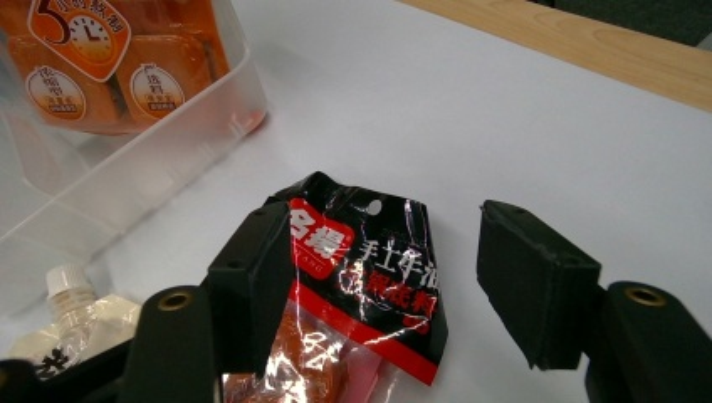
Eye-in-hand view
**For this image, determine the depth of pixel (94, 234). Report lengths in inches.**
Roughly 8.6 in from the viewpoint.

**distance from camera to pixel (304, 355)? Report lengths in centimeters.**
14.9 cm.

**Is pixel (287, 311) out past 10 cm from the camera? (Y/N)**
Y

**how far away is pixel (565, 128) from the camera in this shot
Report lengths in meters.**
About 0.206 m.

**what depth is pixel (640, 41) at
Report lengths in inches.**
Depth: 9.8 in.

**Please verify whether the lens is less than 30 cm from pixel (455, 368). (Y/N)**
Y

